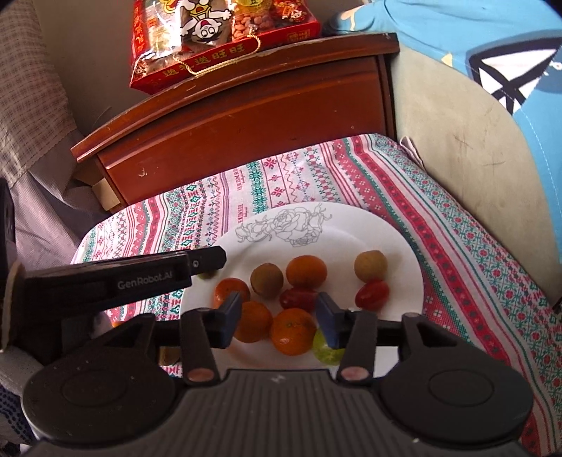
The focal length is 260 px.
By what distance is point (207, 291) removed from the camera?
0.24 m

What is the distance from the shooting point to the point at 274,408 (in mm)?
46

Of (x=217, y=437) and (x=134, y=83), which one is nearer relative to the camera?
(x=217, y=437)

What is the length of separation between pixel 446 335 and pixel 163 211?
40.1 centimetres

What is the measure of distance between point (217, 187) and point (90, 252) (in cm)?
26.8

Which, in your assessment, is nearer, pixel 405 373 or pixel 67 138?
pixel 405 373

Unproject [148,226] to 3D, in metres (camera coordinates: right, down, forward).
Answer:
(-0.202, -0.017, 0.371)

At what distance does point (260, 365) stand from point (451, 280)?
169mm

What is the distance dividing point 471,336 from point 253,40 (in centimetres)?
55.2

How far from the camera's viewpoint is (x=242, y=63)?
0.27 meters

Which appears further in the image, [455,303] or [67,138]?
[67,138]

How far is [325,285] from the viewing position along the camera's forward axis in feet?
0.72

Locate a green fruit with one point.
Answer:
(324, 350)

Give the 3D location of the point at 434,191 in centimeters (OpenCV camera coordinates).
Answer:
(17.2, -5.0, 24.8)

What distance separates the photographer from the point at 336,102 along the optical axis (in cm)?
32.8

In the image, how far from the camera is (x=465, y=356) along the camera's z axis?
54mm

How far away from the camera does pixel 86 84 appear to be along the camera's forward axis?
54.2 cm

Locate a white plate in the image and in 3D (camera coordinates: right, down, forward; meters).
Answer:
[386,242], at (0.096, 0.005, 0.221)

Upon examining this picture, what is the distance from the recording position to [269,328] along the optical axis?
18.4 cm
